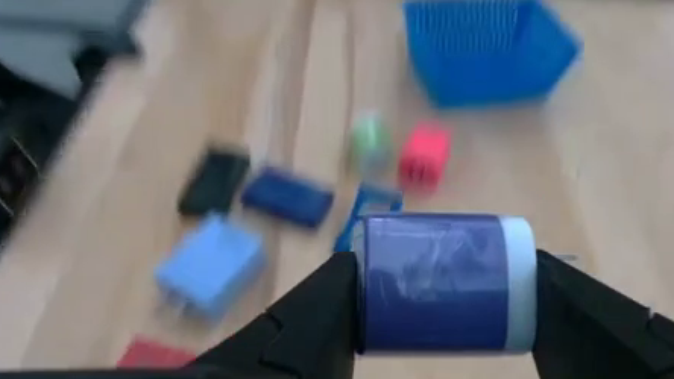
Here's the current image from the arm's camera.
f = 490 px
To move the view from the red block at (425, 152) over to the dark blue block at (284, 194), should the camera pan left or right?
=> left
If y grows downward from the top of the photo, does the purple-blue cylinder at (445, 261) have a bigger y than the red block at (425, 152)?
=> yes
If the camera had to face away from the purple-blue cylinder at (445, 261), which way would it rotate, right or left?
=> left
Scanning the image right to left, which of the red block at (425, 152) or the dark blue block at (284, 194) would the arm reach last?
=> the dark blue block
